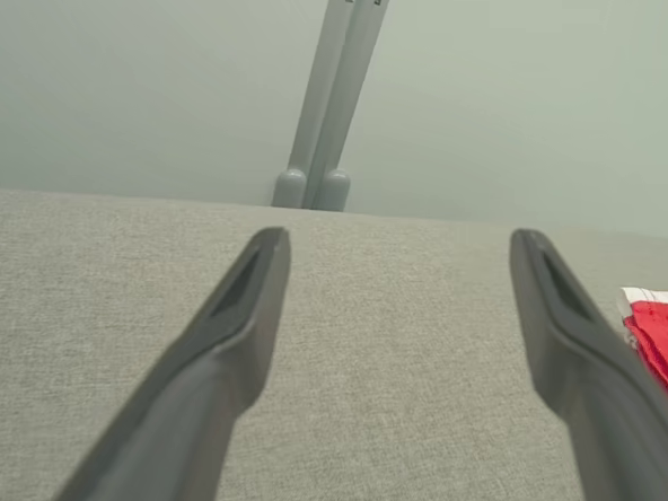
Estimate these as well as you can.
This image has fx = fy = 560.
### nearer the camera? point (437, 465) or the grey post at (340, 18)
Point (437, 465).

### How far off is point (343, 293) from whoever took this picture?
About 0.327 m.

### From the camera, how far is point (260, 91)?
About 0.611 m.

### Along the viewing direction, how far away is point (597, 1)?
About 0.661 m.

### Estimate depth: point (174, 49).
About 0.558 m.

